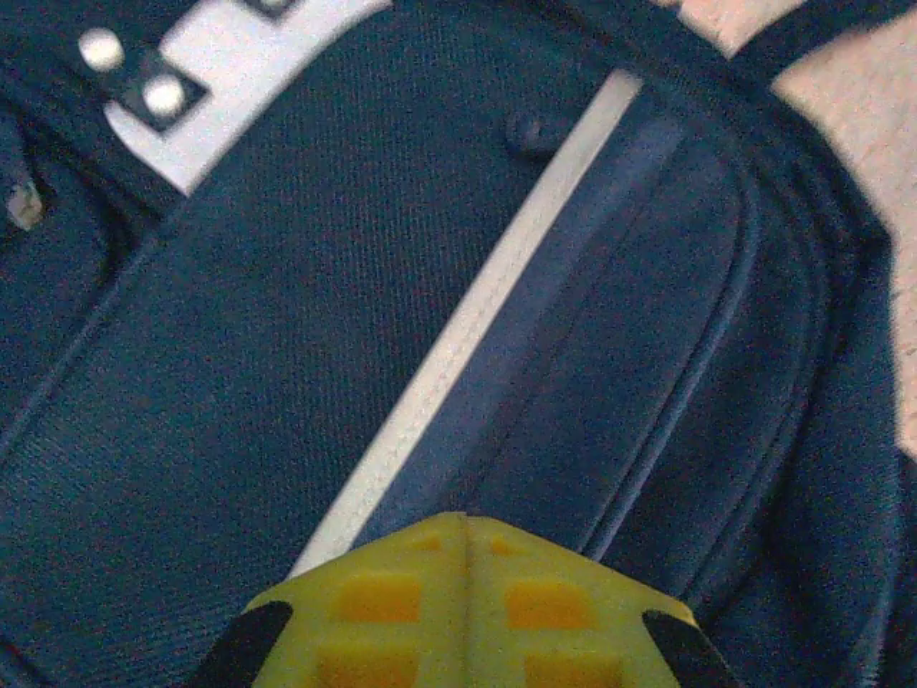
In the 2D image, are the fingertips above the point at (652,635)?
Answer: Yes.
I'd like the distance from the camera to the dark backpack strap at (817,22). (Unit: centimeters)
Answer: 24.1 cm.
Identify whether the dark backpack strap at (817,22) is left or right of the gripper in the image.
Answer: Right.
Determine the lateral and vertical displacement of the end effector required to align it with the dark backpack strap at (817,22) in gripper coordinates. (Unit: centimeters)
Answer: Right by 15.1 cm and up by 8.8 cm.
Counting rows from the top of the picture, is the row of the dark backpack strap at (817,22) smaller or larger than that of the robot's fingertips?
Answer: Smaller.
